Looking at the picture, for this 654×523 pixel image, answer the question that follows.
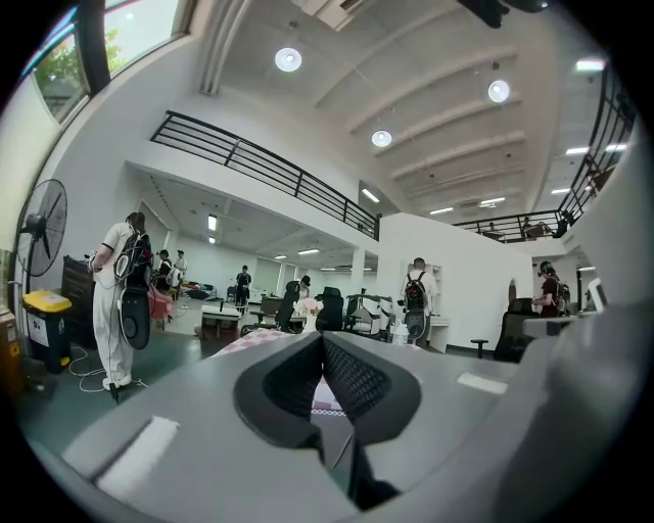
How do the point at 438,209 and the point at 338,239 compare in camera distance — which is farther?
the point at 438,209

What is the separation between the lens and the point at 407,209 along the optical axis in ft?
20.534

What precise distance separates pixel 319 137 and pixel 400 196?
13.783ft

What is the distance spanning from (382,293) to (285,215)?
130.26 inches

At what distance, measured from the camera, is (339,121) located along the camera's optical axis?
12.696 feet

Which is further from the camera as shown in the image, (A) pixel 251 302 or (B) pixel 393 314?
(A) pixel 251 302

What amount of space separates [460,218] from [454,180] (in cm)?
180.6

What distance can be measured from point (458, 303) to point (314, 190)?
424.7 centimetres

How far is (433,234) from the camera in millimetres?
3520

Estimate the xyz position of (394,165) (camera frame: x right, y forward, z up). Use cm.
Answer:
(280.5, 512.9, 361.1)

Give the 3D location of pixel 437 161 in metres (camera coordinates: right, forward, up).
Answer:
(3.876, 3.952, 3.267)

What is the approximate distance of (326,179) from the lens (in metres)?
3.858

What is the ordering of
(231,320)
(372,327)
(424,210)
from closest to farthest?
1. (231,320)
2. (372,327)
3. (424,210)

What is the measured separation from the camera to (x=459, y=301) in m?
2.639

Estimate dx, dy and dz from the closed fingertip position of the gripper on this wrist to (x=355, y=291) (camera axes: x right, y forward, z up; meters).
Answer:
(0.844, 3.846, -0.820)

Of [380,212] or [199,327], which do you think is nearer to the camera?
[199,327]

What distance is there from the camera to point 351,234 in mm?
4005

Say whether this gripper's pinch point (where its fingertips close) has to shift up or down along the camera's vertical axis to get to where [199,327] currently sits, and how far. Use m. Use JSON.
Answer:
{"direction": "down", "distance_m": 1.190}

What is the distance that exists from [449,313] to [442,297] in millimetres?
374

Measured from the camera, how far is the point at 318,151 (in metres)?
3.715

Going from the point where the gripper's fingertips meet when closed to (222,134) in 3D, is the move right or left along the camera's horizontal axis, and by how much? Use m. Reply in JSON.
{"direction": "left", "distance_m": 1.997}

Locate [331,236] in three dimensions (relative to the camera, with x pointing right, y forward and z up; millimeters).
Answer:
(210, 3628, 530)

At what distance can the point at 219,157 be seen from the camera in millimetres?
2225

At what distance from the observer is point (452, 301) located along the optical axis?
2.754m

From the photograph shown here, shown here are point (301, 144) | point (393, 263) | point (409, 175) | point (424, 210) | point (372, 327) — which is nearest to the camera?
point (372, 327)

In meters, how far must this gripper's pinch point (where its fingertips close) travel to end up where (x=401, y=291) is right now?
3.658

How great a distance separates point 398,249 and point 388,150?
3651mm
